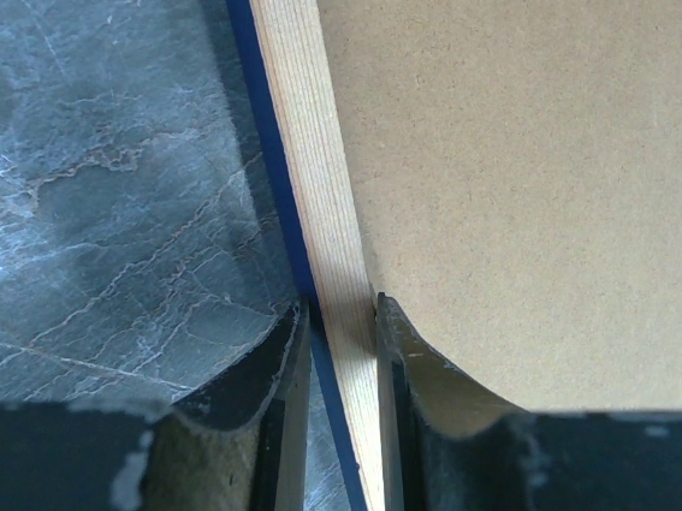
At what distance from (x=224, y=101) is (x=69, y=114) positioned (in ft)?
0.11

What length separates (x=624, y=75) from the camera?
175 mm

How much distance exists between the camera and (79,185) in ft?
0.39

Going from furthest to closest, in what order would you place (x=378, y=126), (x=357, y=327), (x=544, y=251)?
1. (x=544, y=251)
2. (x=378, y=126)
3. (x=357, y=327)

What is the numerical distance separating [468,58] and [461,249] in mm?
58

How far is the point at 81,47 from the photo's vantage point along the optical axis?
0.11m

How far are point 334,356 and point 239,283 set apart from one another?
0.05m

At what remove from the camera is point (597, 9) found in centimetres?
16.2

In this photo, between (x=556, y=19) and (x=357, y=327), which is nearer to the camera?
(x=357, y=327)

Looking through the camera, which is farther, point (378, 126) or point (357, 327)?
point (378, 126)

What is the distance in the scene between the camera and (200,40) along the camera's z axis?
12.2 centimetres

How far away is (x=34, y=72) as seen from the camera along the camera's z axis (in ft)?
0.36

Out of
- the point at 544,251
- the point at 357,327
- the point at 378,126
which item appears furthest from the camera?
the point at 544,251

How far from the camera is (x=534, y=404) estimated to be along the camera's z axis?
20.7 centimetres

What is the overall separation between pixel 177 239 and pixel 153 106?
33mm

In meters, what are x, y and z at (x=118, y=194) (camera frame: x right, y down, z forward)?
(-0.053, -0.015, 0.124)

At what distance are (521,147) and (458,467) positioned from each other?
0.496 ft

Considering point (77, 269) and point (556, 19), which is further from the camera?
point (556, 19)

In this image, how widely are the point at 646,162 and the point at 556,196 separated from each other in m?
0.05

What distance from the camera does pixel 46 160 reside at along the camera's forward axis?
11.6 centimetres

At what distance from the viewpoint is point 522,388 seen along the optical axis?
20.1 centimetres

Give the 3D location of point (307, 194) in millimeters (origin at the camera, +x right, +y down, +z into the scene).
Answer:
(-8, -15, 126)

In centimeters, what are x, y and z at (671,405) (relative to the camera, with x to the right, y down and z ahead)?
(16.4, 7.4, 25.4)
